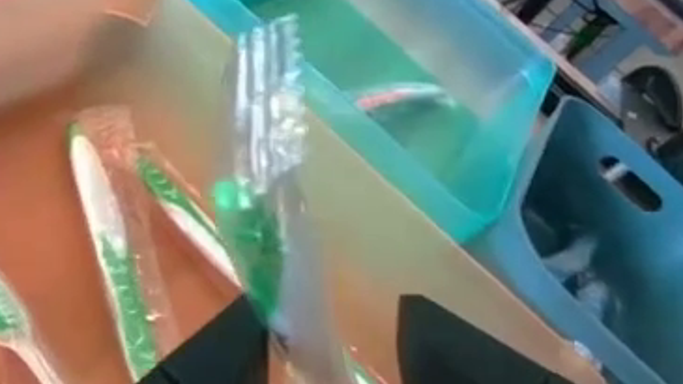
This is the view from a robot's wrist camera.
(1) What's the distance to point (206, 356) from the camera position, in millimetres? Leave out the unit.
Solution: 76
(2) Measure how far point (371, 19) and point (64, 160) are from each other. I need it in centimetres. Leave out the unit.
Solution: 31
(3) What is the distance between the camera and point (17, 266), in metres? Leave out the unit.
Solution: 0.19
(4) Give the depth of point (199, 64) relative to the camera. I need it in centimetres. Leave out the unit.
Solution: 24
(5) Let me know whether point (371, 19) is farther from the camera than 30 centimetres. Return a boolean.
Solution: true
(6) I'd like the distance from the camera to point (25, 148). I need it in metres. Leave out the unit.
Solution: 0.22
